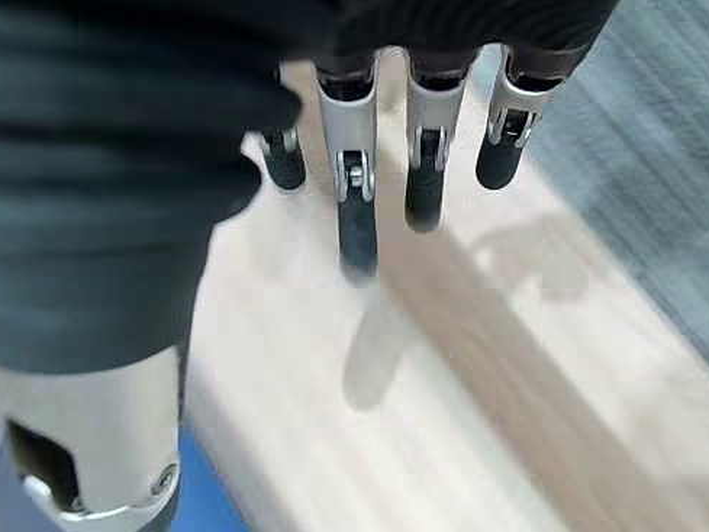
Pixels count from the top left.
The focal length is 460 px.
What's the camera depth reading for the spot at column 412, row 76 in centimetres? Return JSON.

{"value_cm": 12.7}

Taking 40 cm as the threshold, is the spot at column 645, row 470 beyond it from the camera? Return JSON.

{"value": false}

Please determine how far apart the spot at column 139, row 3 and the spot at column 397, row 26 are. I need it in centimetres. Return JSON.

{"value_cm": 5.0}

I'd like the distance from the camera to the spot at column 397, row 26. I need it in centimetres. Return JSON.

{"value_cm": 7.9}

